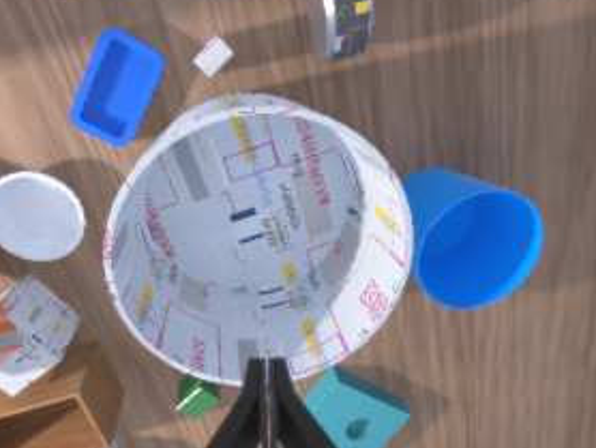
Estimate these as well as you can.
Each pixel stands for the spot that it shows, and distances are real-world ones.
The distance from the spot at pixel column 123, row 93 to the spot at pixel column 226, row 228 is 6 inches.
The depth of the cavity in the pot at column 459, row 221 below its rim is 4 inches.
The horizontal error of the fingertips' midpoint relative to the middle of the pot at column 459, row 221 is 8 inches.
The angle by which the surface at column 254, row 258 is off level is 0 deg.
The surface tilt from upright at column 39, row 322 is 0 deg.
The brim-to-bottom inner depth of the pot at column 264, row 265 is 5 inches.
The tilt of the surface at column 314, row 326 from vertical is 2 deg.
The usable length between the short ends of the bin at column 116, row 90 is 3 inches.
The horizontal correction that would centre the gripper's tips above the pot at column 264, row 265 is 1 inch.
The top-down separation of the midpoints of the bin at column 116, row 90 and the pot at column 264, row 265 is 6 inches.
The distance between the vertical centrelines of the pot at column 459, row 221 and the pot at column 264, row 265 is 8 inches.
